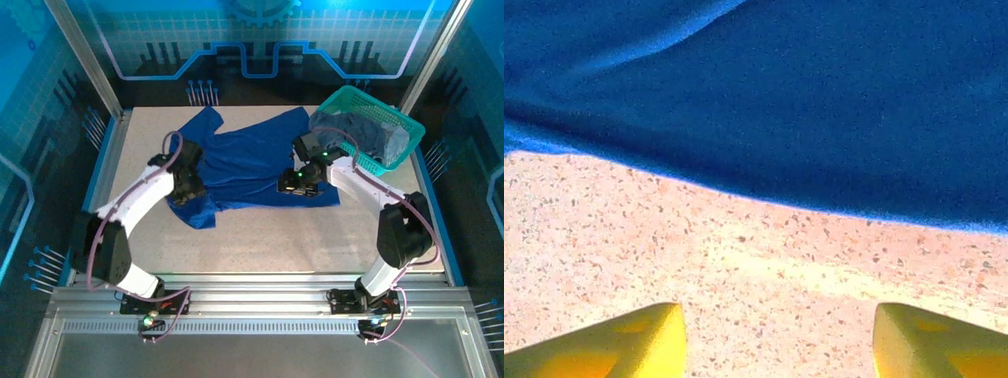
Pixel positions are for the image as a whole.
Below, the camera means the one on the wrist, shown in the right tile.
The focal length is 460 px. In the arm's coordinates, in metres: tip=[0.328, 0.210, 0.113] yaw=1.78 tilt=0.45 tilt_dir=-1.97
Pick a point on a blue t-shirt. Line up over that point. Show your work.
Blue t-shirt: pixel (863, 46)
Going straight down, the gripper lands at: (868, 193)
Gap right in the picture: about -0.004 m
Gap up in the picture: about 0.057 m
Picture right, in the arm's axes = (cos(yaw), sin(yaw)) = (cos(1.78), sin(1.78)) = (-0.208, 0.978)
Picture up, in the arm's axes = (-sin(yaw), cos(yaw)) = (-0.978, -0.208)
Move = gap right * picture right + gap up * picture up = -0.004 * (-0.208, 0.978) + 0.057 * (-0.978, -0.208) = (-0.055, -0.016) m
Goal = tip + move = (0.328, 0.210) + (-0.055, -0.016) = (0.273, 0.194) m
Distance to move = sqrt((-0.055)^2 + (-0.016)^2) = 0.057 m
Lined up already (within 0.02 m)? 0.057 >= 0.02, so no
